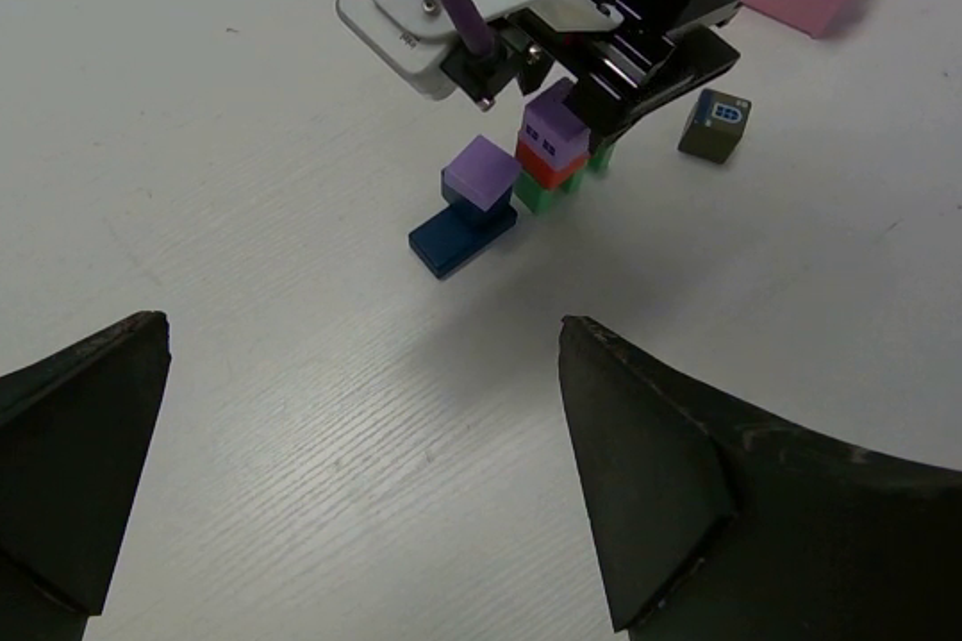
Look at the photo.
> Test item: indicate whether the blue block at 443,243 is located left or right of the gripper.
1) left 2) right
2
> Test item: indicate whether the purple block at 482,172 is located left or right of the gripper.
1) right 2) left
1
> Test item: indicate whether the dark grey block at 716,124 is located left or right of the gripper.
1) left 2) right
2
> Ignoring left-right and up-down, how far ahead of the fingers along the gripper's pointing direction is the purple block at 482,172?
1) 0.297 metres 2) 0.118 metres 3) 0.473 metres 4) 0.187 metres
4
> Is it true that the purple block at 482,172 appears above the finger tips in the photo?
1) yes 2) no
1
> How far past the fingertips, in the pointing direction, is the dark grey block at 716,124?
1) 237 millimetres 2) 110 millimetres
1
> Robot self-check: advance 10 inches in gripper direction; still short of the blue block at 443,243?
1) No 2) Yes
1
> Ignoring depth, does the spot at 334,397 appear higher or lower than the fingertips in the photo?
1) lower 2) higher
1
